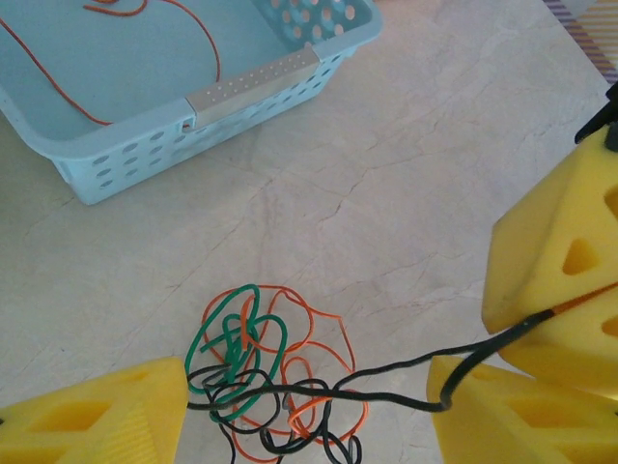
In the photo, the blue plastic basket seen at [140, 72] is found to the left of the gripper.
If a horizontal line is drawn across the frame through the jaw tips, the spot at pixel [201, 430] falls below it.
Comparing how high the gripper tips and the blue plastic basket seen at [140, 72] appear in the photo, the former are lower.
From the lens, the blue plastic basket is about 25.4 cm away.
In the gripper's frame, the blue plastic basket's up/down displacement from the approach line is 5.9 cm up.
